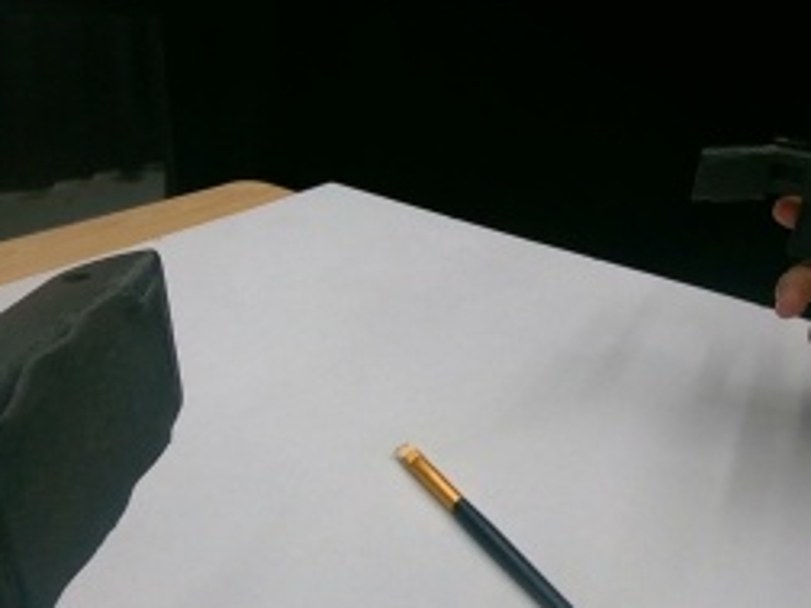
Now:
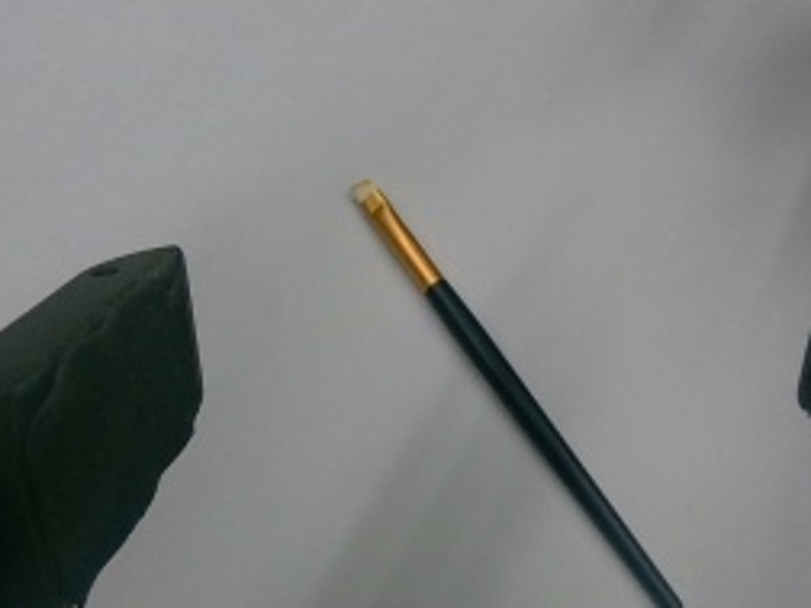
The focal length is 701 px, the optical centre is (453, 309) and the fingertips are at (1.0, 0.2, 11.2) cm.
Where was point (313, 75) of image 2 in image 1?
[366, 392]
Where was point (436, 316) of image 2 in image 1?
[459, 526]
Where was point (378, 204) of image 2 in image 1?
[414, 457]
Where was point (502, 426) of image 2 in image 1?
[516, 598]
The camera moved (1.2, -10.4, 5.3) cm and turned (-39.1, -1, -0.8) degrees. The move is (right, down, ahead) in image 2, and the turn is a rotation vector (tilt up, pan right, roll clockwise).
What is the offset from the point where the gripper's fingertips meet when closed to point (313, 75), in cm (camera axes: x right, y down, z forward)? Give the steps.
In image 1: (366, 392)
Lens distortion: small
With the camera's turn undone = (366, 392) rotated by (39.1, 1, 0.8) degrees = (367, -136)
Parallax in y = -136 - 75 = -211 px
Pixels from centre = -136 - 309 = -445 px
Depth = (focal length * move down - pixels from centre * move ahead) / parallax = (701 * (-10.4) - (-445) * 5.3) / (-211) = (-7290.4 - (-2358.5)) / (-211) = -4931.9 / (-211) = 23.4 cm
Right of the camera = (x - centre x) * depth / focal length = (313 - 453) * 23.4 / 701 = -4.7 cm
Down from the camera = (y - centre y) * depth / focal length = (75 - 309) * 23.4 / 701 = -7.8 cm
Offset = (right, down, depth) - fingertips = (-4.7, -7.8, 23.4) - (1.0, 0.2, 11.2) = (-5.7, -8.0, 12.2) cm
Between the fingers? no
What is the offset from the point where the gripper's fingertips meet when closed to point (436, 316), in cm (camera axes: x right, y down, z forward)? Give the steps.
In image 1: (459, 526)
Lens distortion: small
With the camera's turn undone = (459, 526) rotated by (39.1, 1, 0.8) degrees = (473, 27)
Parallax in y = 27 - 316 = -289 px
Pixels from centre = 27 - 309 = -282 px
Depth = (focal length * move down - pixels from centre * move ahead) / parallax = (701 * (-10.4) - (-282) * 5.3) / (-289) = (-7290.4 - (-1494.6)) / (-289) = -5795.8 / (-289) = 20.1 cm
Right of the camera = (x - centre x) * depth / focal length = (436 - 453) * 20.1 / 701 = -0.5 cm
Down from the camera = (y - centre y) * depth / focal length = (316 - 309) * 20.1 / 701 = 0.2 cm
Offset = (right, down, depth) - fingertips = (-0.5, 0.2, 20.1) - (1.0, 0.2, 11.2) = (-1.5, 0.0, 8.9) cm
Between the fingers? no
